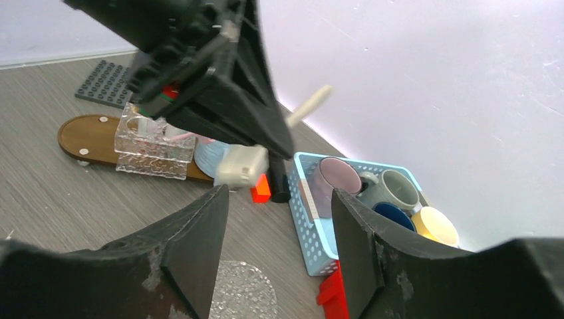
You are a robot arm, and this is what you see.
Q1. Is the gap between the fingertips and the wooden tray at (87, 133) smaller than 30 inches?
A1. yes

